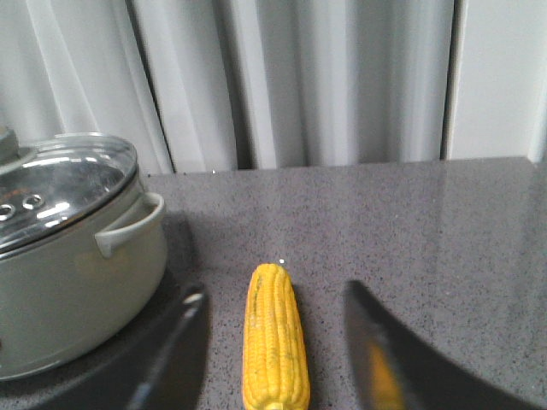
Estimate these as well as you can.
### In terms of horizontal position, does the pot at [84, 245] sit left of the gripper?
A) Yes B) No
A

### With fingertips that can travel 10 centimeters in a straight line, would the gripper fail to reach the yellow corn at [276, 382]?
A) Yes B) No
A

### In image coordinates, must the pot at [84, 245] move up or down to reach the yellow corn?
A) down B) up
A

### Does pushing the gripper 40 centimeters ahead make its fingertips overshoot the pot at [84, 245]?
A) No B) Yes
B

